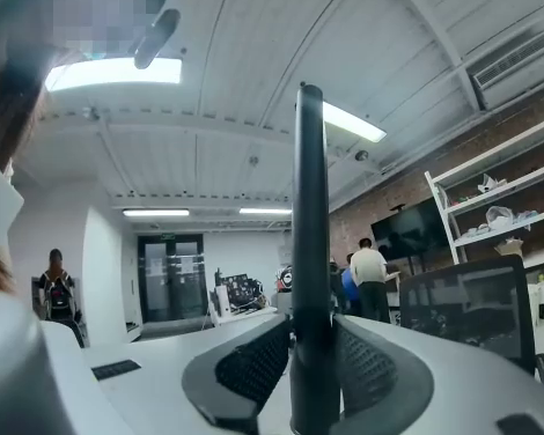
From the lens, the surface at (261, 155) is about 285.4 centimeters away.
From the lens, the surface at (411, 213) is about 216.5 centimeters away.
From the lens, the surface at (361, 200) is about 366.3 centimeters away.
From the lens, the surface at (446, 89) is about 139.8 centimeters away.
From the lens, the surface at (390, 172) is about 290.6 centimeters away.
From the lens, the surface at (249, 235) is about 573.1 centimeters away.
